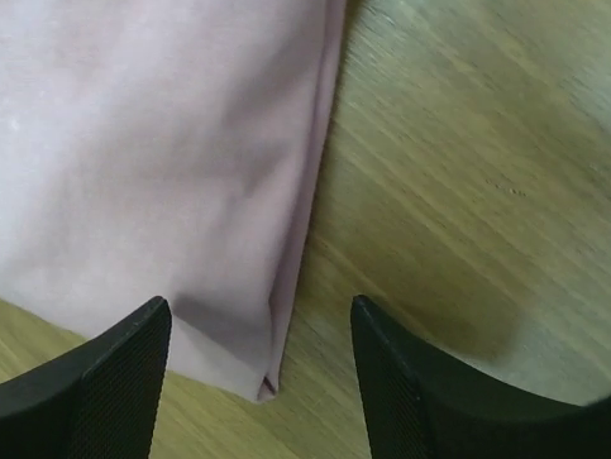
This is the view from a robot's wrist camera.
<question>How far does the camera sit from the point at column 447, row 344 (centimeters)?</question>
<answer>Approx. 14.8 centimeters</answer>
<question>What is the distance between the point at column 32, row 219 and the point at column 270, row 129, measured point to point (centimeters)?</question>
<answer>Approx. 9.7 centimeters</answer>
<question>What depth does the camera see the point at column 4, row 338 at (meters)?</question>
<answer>Approx. 0.218 meters</answer>
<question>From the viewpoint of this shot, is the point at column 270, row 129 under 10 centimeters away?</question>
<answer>No</answer>
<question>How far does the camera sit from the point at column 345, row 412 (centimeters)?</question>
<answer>Approx. 16.7 centimeters</answer>
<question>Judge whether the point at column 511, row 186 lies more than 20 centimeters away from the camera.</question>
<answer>No</answer>
